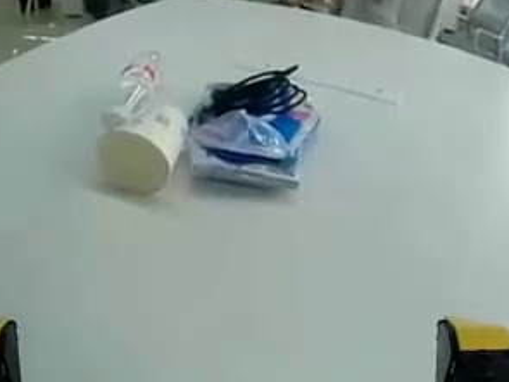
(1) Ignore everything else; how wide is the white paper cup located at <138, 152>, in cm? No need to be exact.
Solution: 8 centimetres
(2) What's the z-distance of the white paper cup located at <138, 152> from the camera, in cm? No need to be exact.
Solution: 32 centimetres
